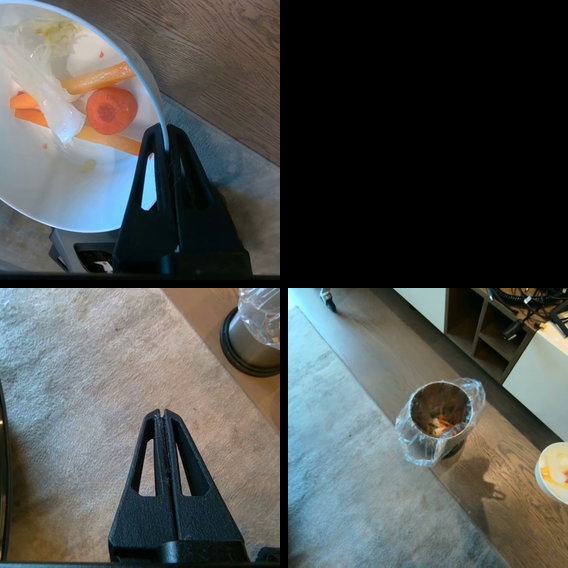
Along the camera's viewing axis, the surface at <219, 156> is 70.5 cm out.
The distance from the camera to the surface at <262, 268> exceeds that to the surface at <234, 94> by 45.5 cm.
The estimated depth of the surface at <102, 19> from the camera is 53.8 cm.
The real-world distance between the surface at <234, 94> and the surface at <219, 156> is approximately 19.3 cm.
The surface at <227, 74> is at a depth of 56.1 cm.
